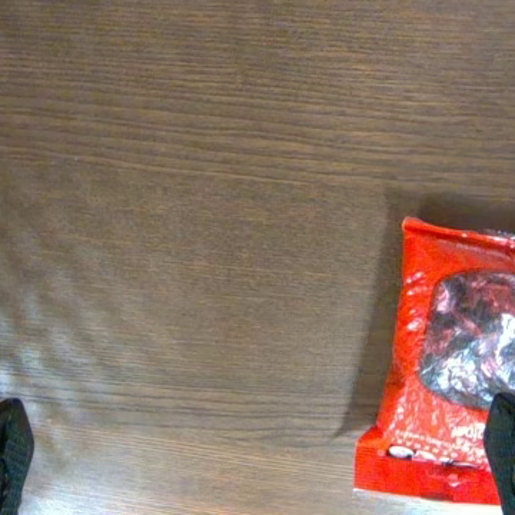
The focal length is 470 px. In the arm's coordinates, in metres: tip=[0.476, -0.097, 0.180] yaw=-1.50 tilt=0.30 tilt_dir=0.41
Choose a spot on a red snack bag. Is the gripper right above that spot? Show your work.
Red snack bag: pixel (504, 292)
Spot straight below the gripper: (293, 260)
Gap right in the picture ≈ 0.112 m
Gap up in the picture ≈ -0.009 m
Picture right, in the arm's axes = (cos(yaw), sin(yaw)) = (cos(-1.50), sin(-1.50)) = (0.071, -0.997)
Picture up, in the arm's axes = (-sin(yaw), cos(yaw)) = (0.997, 0.071)
Move = gap right · picture right + gap up · picture up = 0.112 · (0.071, -0.997) + (-0.009) · (0.997, 0.071) = (-0.001, -0.112) m
Target = tip + move = (0.476, -0.097) + (-0.001, -0.112) = (0.475, -0.209) m
Distance to move = √((-0.001)² + (-0.112)²) = 0.112 m
Lined up (within 0.02 m)? 0.112 ≥ 0.02, so no
